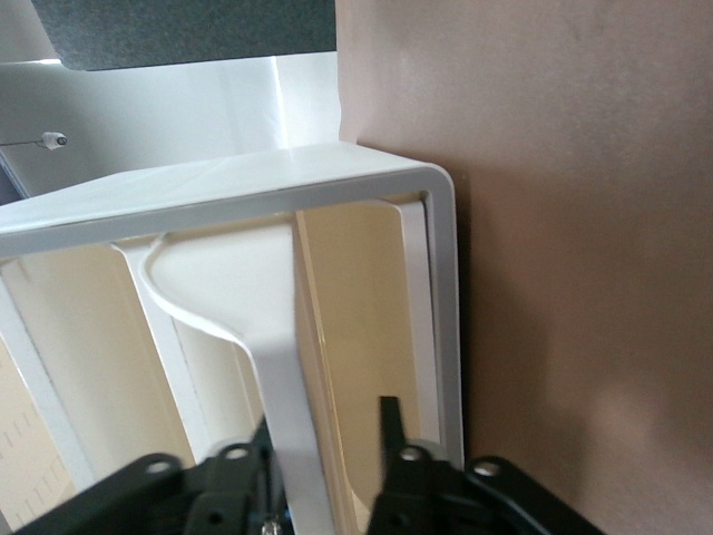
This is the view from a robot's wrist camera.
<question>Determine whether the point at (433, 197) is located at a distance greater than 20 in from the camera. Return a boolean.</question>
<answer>False</answer>
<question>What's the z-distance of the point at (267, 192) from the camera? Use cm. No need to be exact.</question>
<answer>Somewhere near 20 cm.</answer>
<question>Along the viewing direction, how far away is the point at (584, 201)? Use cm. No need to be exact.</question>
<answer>Its depth is about 13 cm.</answer>
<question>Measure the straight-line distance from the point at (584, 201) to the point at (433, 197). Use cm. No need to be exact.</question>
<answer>Looks like 9 cm.</answer>
